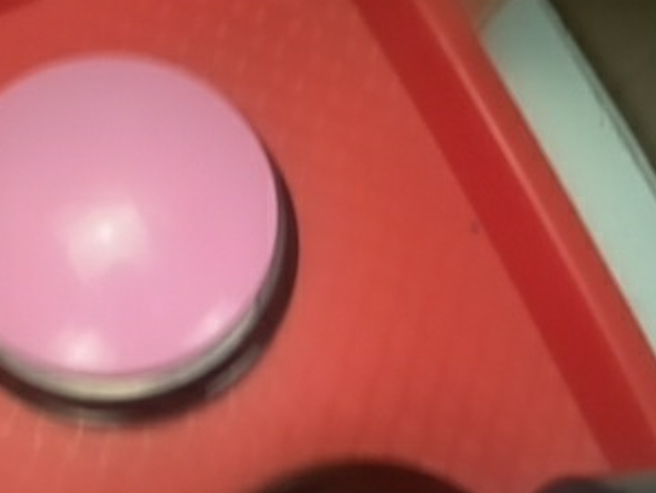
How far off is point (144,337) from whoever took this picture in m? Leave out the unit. 0.143
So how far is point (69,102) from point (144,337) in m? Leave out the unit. 0.053
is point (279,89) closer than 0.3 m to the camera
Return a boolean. True
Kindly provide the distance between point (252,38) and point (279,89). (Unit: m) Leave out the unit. 0.016
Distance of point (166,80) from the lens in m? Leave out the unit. 0.160
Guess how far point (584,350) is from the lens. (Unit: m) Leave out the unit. 0.193
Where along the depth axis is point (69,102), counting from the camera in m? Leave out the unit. 0.153
